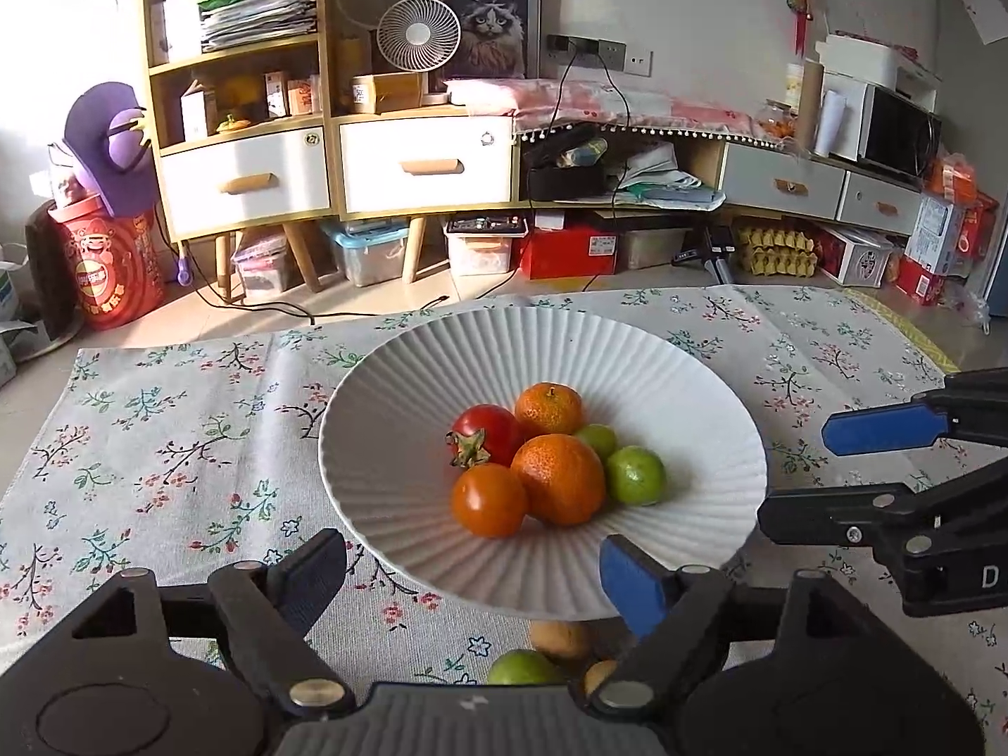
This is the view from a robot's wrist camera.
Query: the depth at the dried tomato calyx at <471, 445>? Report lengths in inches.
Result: 9.3 inches
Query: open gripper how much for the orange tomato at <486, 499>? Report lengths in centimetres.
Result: 3.0 centimetres
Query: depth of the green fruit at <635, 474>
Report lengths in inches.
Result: 8.6 inches
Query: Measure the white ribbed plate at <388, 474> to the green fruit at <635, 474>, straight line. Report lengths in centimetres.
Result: 10.8 centimetres
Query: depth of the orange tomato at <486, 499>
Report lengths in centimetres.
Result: 20.2 centimetres
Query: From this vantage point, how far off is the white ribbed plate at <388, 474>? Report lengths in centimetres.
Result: 23.2 centimetres
